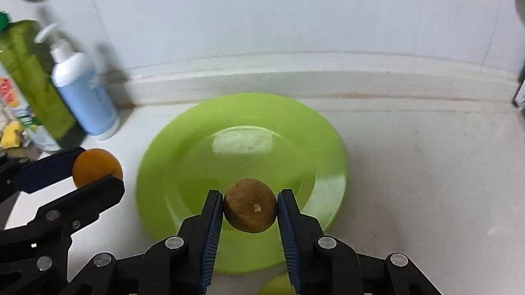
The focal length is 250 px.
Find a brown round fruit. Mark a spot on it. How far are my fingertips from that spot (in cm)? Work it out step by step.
Where the fingertips would meet: pixel (251, 198), depth ≈ 12.9 cm
Brown round fruit: pixel (249, 200), depth ≈ 11.1 cm
Ahead = object depth - fingertip depth = 11.1 - 12.9 = -1.8 cm
Right of the fingertips ≈ -0.1 cm
Down from the fingertips ≈ -0.4 cm
Total distance = sqrt(ahead^2 + right^2 + down^2) = sqrt((-1.8)^2 + (-0.1)^2 + (-0.4)^2) = 1.8 cm
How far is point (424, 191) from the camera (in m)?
0.204
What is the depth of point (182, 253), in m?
0.072
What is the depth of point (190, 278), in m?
0.064
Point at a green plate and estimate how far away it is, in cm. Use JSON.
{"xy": [273, 139], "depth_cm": 27.4}
